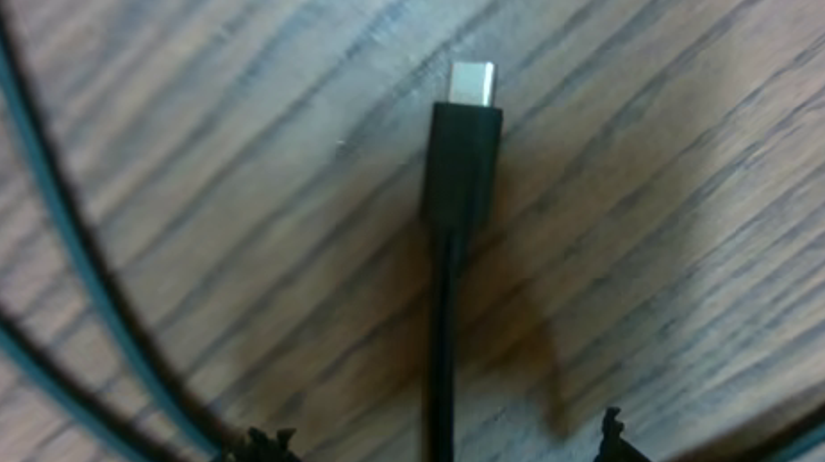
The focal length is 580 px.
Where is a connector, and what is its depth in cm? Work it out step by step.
Location: (468, 116)
Endpoints: (452, 233), (474, 63)
Apparent size = sqrt((474 - 452)**2 + (233 - 63)**2) = 171 px
Actual size ~ 3.0 cm
Distance = focal length * actual size / apparent size = 580 * 3.0 / 171 = 10.2 cm
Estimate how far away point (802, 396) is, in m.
0.110
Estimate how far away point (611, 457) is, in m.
0.087
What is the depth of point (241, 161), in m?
0.106
